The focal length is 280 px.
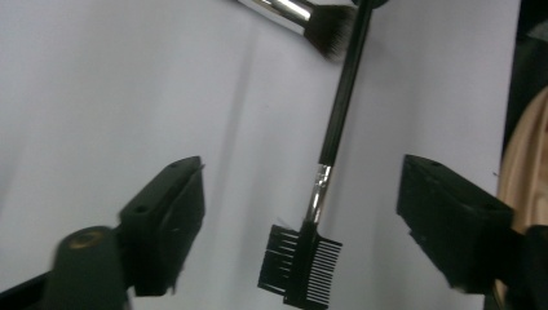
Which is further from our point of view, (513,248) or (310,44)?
(310,44)

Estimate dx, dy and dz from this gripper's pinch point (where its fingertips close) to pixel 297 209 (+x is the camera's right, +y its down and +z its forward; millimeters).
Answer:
(5, 26, 57)

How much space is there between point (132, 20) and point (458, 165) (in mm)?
236

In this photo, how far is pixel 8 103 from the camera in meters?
0.18

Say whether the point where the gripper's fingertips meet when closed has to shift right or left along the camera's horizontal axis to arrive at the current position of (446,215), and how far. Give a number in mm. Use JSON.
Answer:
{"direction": "right", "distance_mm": 36}

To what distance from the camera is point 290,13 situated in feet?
0.58

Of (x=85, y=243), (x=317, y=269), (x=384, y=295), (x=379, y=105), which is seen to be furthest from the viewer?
(x=379, y=105)

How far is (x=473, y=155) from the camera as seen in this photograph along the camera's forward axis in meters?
0.18

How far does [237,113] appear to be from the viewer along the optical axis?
0.18 metres

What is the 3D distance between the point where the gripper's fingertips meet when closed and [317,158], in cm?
6.5

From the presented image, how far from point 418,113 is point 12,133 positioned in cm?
25.8

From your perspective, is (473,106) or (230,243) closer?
(230,243)

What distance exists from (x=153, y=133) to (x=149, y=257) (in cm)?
12.7

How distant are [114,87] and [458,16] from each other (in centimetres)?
24.1

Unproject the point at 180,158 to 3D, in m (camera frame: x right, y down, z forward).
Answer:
(-0.058, 0.002, 0.174)

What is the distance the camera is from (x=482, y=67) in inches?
7.53

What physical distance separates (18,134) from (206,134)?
11.6 centimetres

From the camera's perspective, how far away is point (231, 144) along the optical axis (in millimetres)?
176

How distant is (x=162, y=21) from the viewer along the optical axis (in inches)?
7.48

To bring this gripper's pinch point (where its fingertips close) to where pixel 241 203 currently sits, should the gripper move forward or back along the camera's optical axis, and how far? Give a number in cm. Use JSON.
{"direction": "forward", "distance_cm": 5.6}

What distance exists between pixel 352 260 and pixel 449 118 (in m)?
0.11

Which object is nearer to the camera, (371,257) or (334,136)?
(334,136)

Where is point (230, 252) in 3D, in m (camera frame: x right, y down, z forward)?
(-0.026, 0.057, 0.165)

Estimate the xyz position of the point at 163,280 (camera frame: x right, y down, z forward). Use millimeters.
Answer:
(-27, 30, 67)

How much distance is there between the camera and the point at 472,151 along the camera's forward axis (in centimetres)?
18.0

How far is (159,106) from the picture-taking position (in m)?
0.18

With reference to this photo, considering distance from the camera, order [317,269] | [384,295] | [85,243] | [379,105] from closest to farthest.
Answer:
[85,243] < [317,269] < [384,295] < [379,105]
